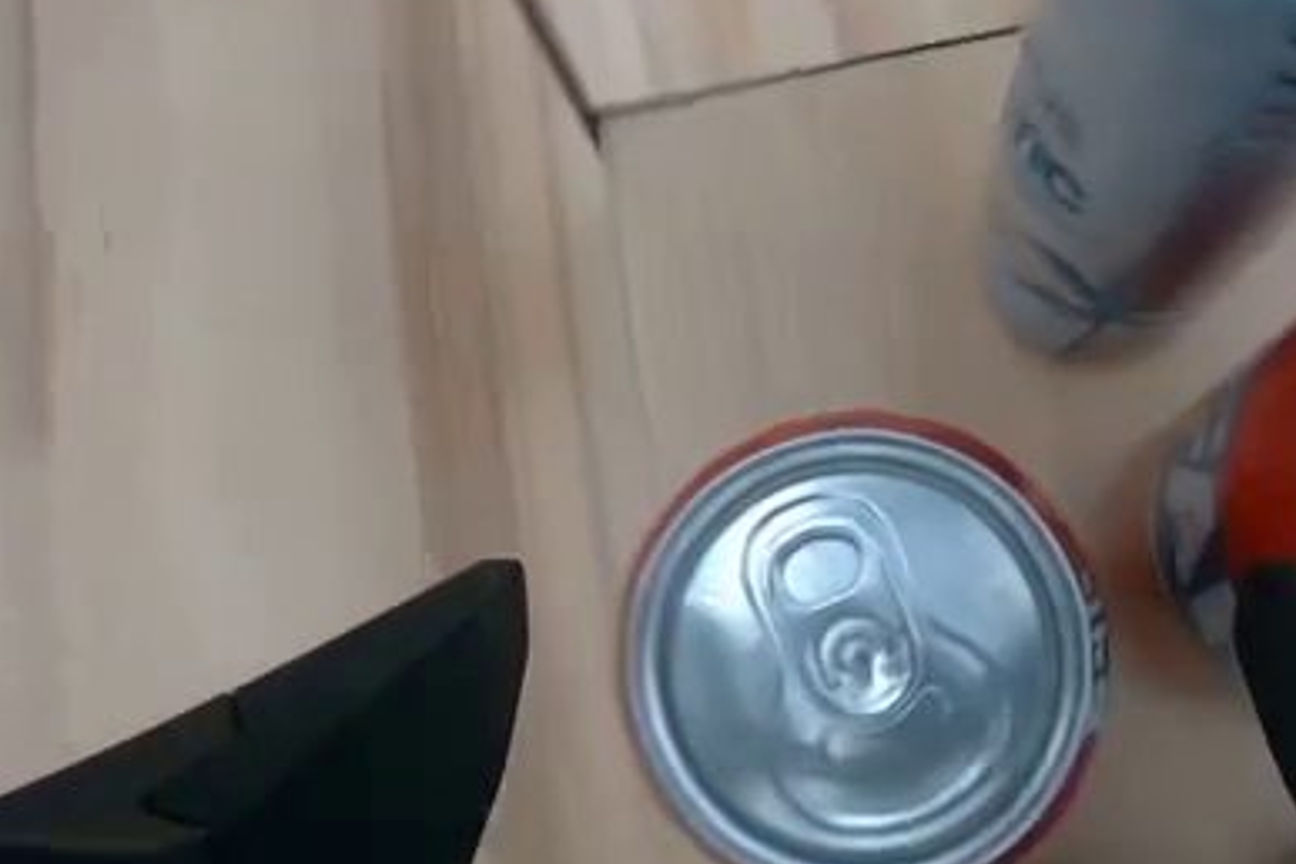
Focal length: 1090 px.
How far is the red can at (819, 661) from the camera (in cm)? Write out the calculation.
Real span ≈ 5.8 cm
Opposite edges: (627, 661), (1106, 661)
Span in the image = 1106 - 627 = 479 px
Distance = focal length × real span / span in the image = 1090 × 5.8 / 479 = 13.2 cm
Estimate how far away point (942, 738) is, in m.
0.125
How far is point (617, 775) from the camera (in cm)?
28.8
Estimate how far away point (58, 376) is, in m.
0.325
